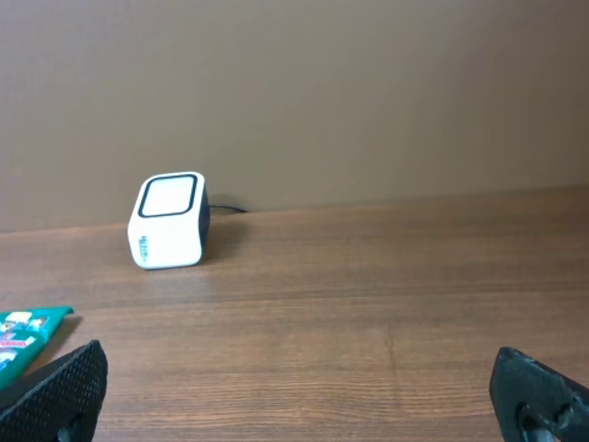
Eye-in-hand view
Question: I need to know which is nearer the camera, the spot at pixel (28, 23) or the spot at pixel (392, 303). Answer in a sentence.
Answer: Of the spot at pixel (28, 23) and the spot at pixel (392, 303), the lower depth value goes to the spot at pixel (392, 303).

Question: Tell me the distance between the camera and the spot at pixel (473, 151). Answer in a sentence.
Answer: The spot at pixel (473, 151) is at a depth of 0.595 m.

Question: Tell me: the spot at pixel (108, 58) or the spot at pixel (318, 360), which is nearer the camera? Answer in a sentence.
Answer: Of the spot at pixel (108, 58) and the spot at pixel (318, 360), the camera is closer to the spot at pixel (318, 360).

Question: What's the z-distance of the spot at pixel (11, 95) from the camera? Answer in a sentence.
Answer: Measured from the camera, the spot at pixel (11, 95) is 0.571 m away.

Question: Are the camera and the spot at pixel (441, 236) less than 0.2 m apart?
Answer: nope

